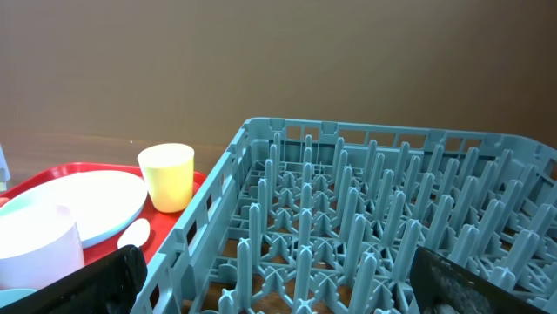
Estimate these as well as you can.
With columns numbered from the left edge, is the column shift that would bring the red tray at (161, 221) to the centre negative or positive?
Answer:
positive
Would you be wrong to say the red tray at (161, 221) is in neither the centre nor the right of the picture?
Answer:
no
